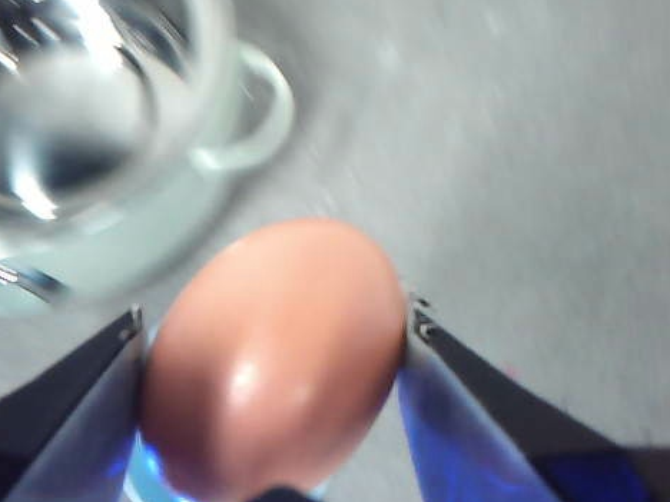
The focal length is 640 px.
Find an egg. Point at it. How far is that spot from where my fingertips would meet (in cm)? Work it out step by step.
Where the fingertips would meet: pixel (271, 322), depth ~ 13.4 cm
Egg: pixel (278, 351), depth ~ 10.3 cm
Forward = object depth - fingertip depth = 10.3 - 13.4 = -3.1 cm
Right of the fingertips ~ 0.1 cm
Down from the fingertips ~ -0.1 cm
Total distance = sqrt(forward**2 + right**2 + down**2) = sqrt((-3.1)**2 + 0.1**2 + (-0.1)**2) = 3.1 cm
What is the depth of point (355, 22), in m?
0.494
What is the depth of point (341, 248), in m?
0.121
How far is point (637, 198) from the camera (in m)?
0.452
